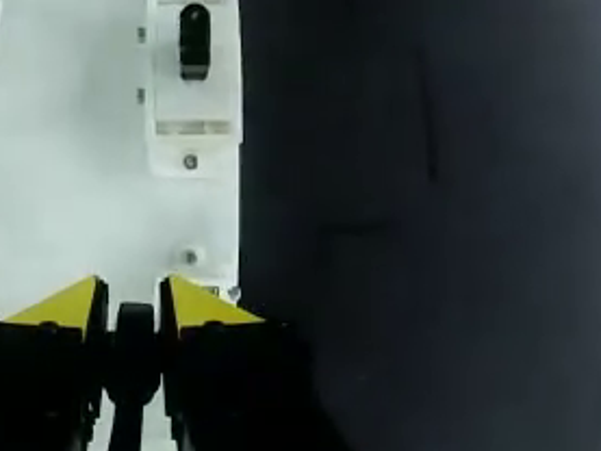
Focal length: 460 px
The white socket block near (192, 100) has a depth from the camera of 12.9 cm.
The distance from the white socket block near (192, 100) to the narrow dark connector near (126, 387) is 8.3 cm.
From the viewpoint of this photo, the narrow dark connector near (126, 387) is 8.5 cm away.
